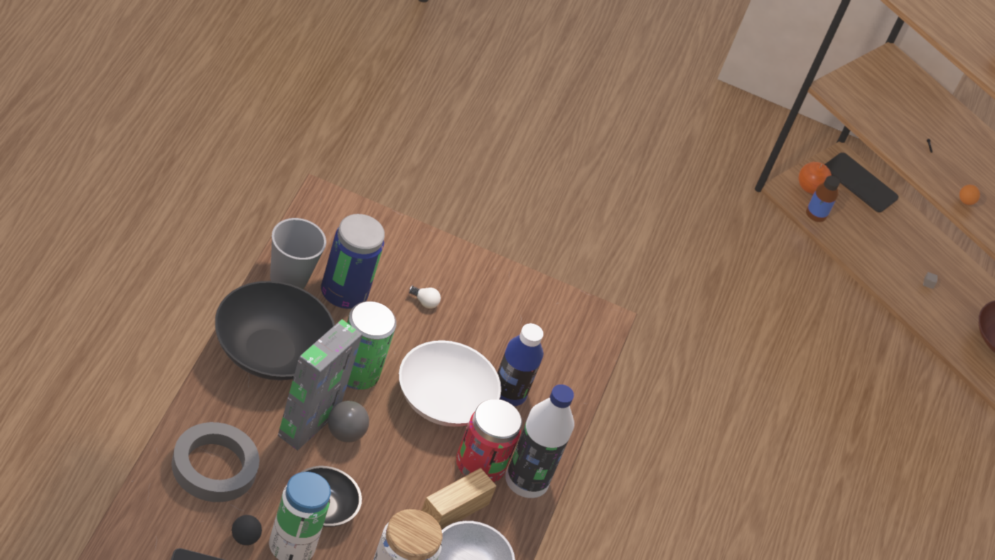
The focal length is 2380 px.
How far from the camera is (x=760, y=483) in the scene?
4449 millimetres

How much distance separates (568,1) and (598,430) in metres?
1.18

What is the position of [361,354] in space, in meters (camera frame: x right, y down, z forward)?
(-0.187, 0.103, 3.267)

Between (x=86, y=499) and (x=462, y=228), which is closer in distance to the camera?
(x=86, y=499)

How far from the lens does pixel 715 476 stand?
4.43 m

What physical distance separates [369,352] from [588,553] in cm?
111.4

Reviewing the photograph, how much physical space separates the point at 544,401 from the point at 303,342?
386 millimetres

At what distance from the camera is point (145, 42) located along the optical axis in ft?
15.83

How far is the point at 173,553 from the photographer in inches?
120.94

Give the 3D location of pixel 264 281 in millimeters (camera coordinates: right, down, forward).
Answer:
(-329, 2, 3352)

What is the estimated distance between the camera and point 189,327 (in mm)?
4370

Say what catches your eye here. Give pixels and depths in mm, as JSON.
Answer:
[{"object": "ball", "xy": [348, 421], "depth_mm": 3224}]

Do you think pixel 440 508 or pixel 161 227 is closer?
pixel 440 508

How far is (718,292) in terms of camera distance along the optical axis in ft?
15.57

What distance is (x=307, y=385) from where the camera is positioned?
3.14 m

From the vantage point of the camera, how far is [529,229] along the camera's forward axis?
4.74 meters

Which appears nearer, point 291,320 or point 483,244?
point 291,320

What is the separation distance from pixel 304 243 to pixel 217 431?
354 mm
